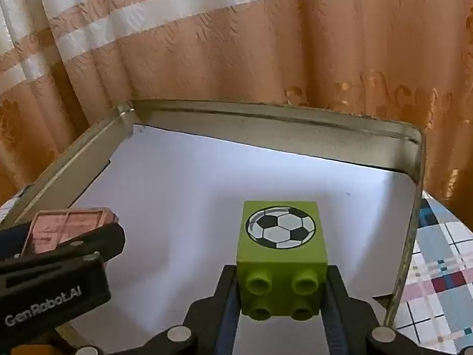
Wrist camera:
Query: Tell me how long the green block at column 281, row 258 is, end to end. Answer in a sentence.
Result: At its longest, the green block at column 281, row 258 measures roughly 4.6cm.
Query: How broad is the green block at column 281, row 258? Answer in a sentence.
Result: To fit around the green block at column 281, row 258, the fingers should spread 3.0cm.
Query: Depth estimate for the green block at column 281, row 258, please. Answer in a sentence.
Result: Relative to the camera, the green block at column 281, row 258 sits at a depth of 10.2cm.
